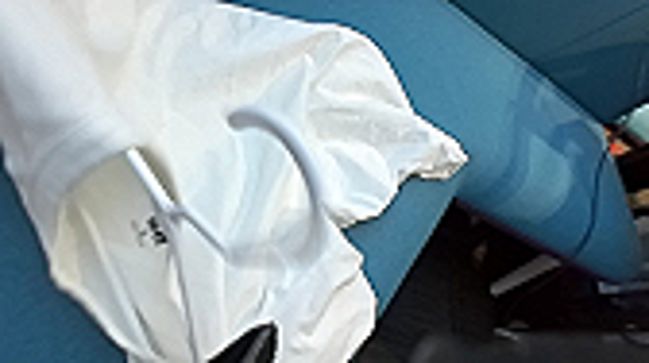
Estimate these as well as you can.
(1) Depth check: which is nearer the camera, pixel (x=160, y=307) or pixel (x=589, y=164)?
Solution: Pixel (x=160, y=307), by the look of it.
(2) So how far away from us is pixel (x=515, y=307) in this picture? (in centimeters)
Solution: It's roughly 113.6 centimetres from the lens.
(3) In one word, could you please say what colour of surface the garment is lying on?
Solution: Blue
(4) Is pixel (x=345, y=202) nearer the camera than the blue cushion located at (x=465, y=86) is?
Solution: yes
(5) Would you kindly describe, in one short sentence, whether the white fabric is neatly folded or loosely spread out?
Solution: The white fabric is loosely spread out and wrinkled.
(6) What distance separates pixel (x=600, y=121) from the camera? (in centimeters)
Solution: 104.3 centimetres or so.
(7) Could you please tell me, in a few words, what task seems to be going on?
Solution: Putting a shirt on a hanger
